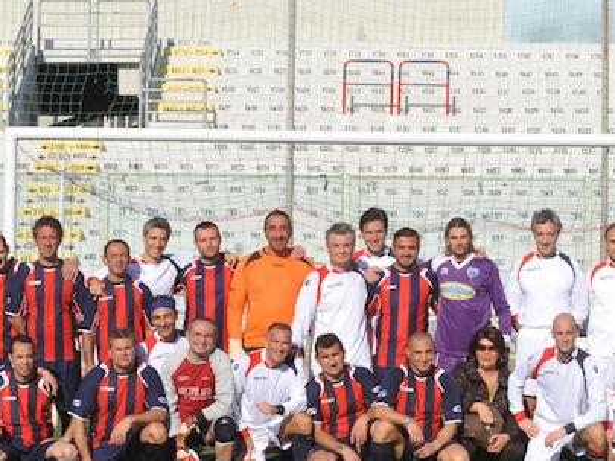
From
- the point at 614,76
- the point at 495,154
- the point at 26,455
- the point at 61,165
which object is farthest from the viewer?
the point at 614,76

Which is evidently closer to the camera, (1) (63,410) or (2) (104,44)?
(1) (63,410)

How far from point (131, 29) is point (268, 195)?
977cm

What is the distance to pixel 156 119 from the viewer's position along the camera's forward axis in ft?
65.6

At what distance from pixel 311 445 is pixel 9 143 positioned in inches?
132

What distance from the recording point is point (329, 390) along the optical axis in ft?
24.2

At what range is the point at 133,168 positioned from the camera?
12666mm

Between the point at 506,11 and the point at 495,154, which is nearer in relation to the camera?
the point at 495,154

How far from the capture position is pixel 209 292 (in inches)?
322

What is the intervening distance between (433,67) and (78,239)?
9.02m

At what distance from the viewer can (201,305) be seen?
26.9ft

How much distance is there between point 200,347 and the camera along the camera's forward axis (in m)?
7.46

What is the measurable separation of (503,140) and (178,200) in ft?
14.1

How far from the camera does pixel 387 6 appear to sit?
21942mm

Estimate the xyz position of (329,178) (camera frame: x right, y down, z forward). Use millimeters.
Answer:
(210, -488, 13448)

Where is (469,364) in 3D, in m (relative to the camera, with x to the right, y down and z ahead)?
(0.89, 0.74, 7.76)

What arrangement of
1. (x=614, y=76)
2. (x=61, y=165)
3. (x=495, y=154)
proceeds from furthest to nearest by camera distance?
1. (x=614, y=76)
2. (x=495, y=154)
3. (x=61, y=165)

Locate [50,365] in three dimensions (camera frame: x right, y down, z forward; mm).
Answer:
(-1443, 764, 8045)

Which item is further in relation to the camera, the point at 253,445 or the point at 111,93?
the point at 111,93

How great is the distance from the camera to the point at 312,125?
1899cm

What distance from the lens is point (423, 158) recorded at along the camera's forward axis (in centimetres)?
1336

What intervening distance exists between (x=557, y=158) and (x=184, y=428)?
752cm

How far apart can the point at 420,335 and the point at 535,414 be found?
2.51 ft
